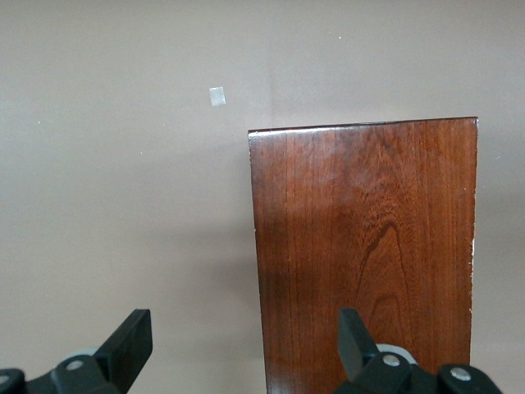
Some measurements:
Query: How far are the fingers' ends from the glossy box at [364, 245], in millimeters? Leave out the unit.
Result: 243
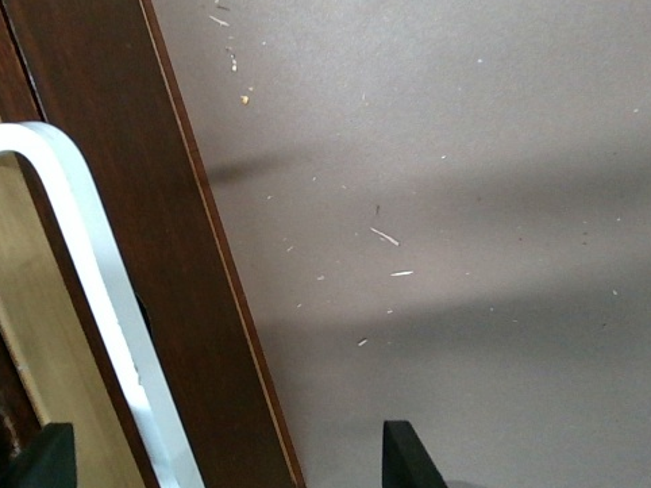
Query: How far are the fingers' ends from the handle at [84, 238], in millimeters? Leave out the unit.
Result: 77
